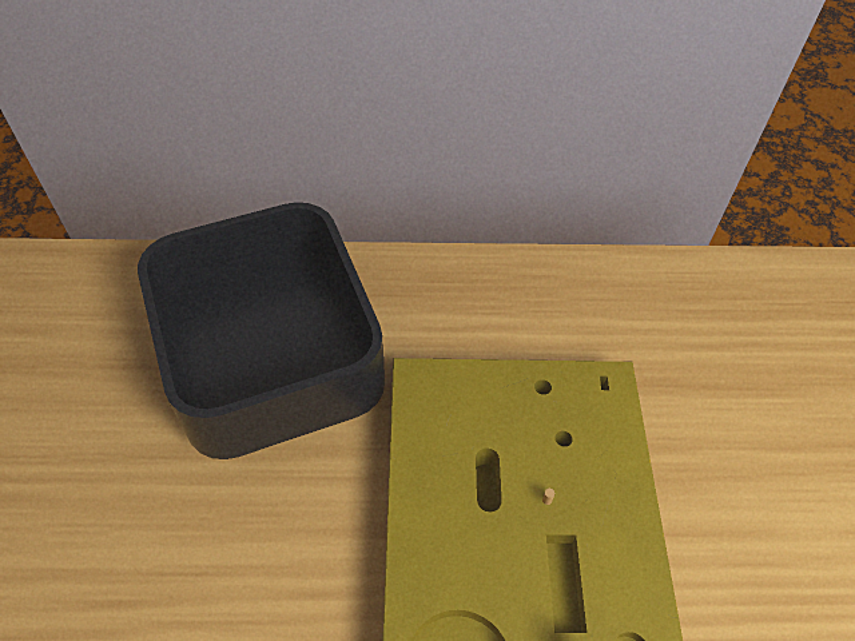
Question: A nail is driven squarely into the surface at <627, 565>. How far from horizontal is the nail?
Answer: 90°

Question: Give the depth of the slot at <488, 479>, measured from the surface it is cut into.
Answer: 0.020 metres

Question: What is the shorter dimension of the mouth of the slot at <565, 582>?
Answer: 0.015 metres

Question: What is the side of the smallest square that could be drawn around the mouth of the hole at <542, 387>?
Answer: 0.010 metres

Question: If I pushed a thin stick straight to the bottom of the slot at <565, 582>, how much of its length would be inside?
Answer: 0.012 metres

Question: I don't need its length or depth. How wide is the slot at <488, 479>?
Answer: 0.013 metres

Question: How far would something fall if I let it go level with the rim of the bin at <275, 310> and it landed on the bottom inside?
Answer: 0.042 metres

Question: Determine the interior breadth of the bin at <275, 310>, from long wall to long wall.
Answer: 0.106 metres

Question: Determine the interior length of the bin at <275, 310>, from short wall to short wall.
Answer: 0.121 metres

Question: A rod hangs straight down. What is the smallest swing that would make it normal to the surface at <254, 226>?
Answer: 89°

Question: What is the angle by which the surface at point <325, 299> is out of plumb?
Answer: 90°

